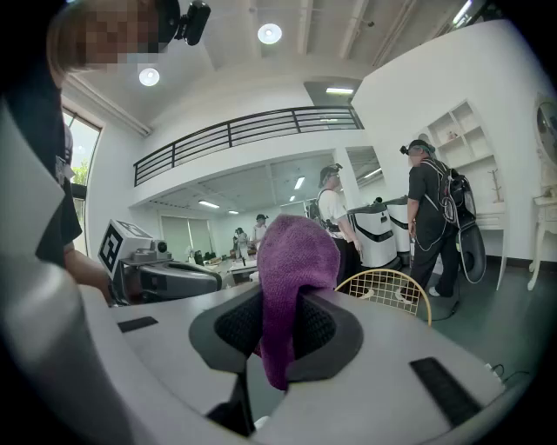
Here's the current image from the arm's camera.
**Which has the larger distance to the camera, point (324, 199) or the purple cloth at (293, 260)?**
point (324, 199)

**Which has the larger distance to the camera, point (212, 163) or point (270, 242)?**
point (212, 163)

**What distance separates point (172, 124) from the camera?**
2.69 m

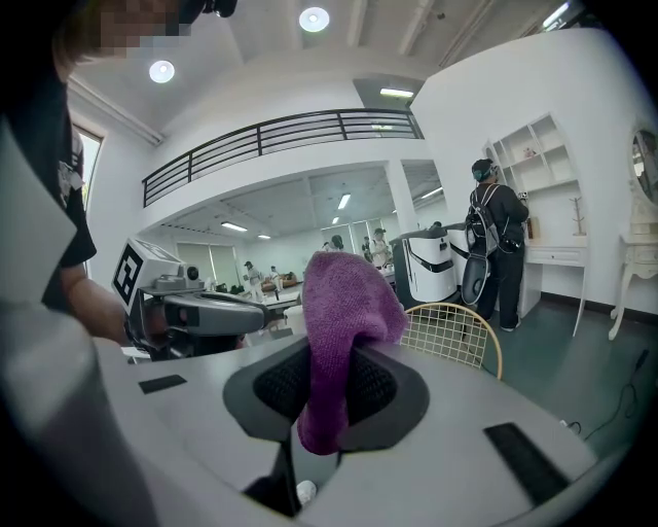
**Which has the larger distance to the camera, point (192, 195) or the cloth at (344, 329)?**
point (192, 195)

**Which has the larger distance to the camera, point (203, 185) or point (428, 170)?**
point (428, 170)

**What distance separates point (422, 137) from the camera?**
2.38 m

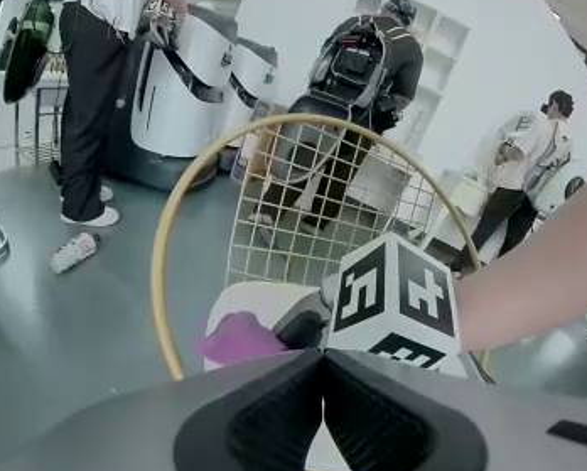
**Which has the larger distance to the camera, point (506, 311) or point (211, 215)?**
point (211, 215)

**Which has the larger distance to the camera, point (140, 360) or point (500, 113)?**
point (500, 113)

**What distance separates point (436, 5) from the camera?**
1.50 m

